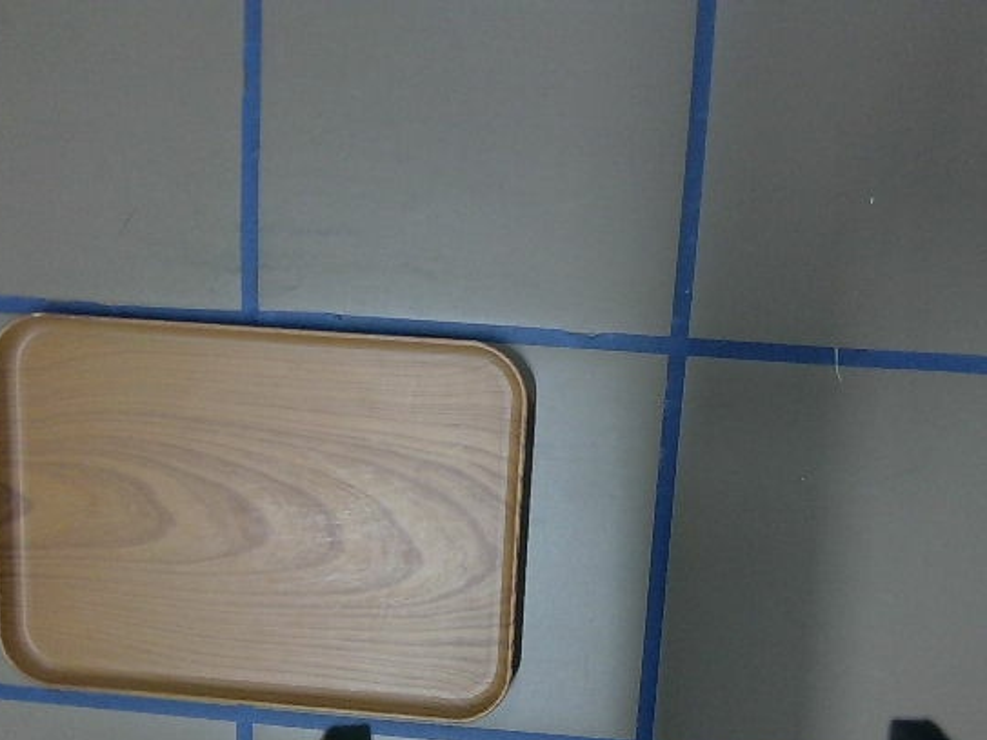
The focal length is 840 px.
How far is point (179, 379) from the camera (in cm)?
48.6
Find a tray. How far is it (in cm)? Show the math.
Position in the image: (249, 513)
Edge pixels: (241, 700), (266, 330)
Apparent size = √((266 − 241)² + (700 − 330)²) = 371 px
True size ≈ 22.5 cm
Depth = focal length × true size / apparent size = 840 × 22.5 / 371 = 50.9 cm
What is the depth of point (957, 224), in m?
0.452
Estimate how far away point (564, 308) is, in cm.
47.0
